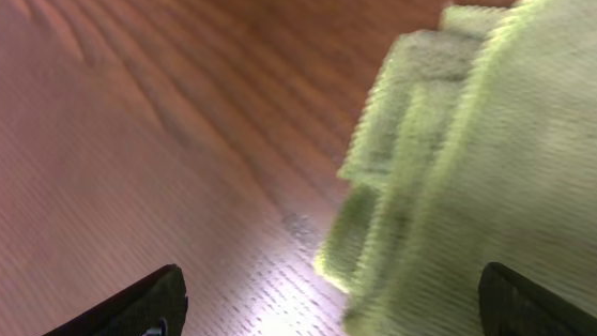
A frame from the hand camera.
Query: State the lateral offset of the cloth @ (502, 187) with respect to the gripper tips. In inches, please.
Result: Something like 2.5in right.
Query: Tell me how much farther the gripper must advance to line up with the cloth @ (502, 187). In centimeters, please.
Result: It's 3.8cm.
